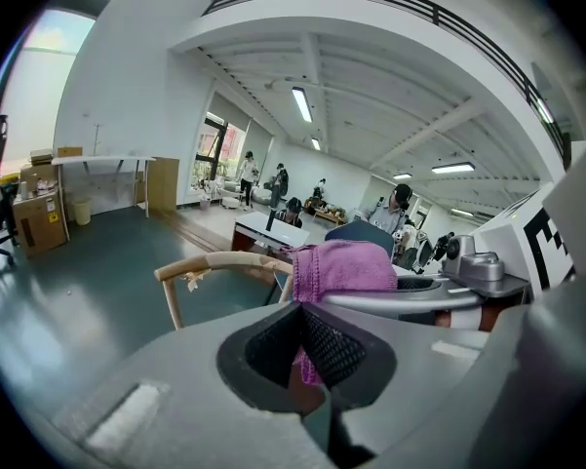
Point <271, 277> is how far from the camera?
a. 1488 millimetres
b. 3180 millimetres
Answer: a
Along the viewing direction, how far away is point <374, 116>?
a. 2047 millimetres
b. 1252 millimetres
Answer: a
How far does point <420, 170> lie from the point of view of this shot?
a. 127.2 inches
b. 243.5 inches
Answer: a
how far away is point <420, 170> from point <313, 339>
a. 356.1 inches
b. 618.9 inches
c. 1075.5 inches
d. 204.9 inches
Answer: d
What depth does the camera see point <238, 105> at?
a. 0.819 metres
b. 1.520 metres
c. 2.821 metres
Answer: c
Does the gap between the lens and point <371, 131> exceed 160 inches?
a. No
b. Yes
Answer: a
